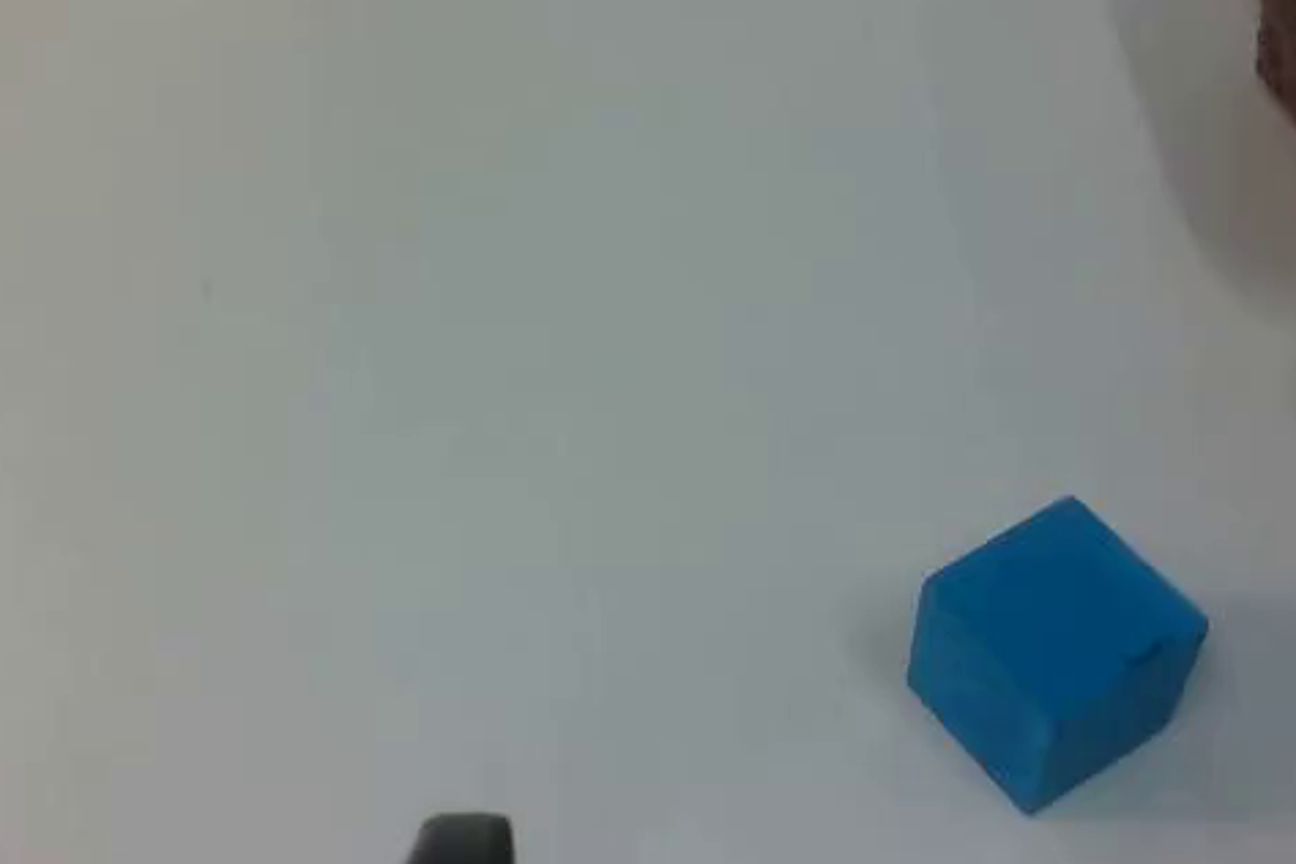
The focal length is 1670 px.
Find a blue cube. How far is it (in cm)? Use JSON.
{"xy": [1056, 649], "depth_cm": 40.2}
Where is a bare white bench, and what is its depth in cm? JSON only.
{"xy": [359, 326], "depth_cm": 55.4}
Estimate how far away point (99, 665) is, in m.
0.471
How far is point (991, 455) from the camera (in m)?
0.504
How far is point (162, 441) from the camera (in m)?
0.525
